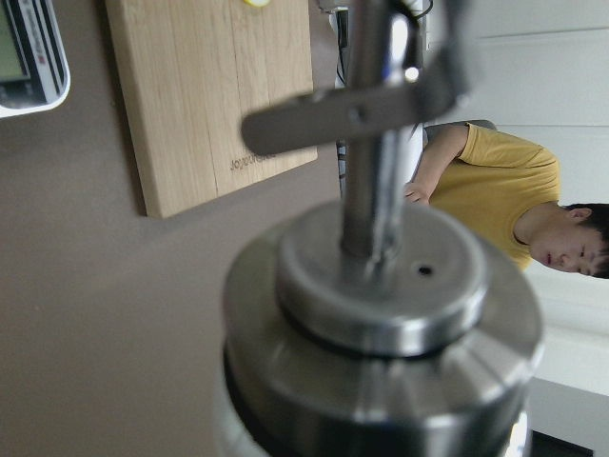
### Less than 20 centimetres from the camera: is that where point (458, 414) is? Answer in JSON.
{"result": true}

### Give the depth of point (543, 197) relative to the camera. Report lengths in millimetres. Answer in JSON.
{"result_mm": 1282}

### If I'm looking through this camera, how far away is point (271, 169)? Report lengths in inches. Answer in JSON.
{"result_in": 17.6}

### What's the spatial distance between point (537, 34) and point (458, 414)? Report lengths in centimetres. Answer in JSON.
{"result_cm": 244.5}

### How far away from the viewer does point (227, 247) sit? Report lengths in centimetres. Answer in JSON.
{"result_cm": 42.9}

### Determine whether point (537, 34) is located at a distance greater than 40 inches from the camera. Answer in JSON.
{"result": true}

